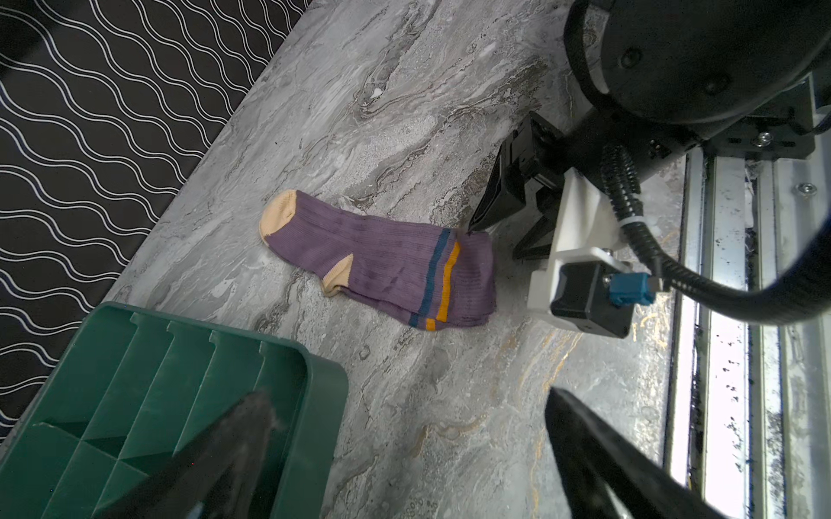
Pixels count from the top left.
Point to the socks. (382, 265)
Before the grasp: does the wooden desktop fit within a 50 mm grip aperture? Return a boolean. Not in this picture.
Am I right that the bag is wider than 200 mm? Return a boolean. No bag visible.
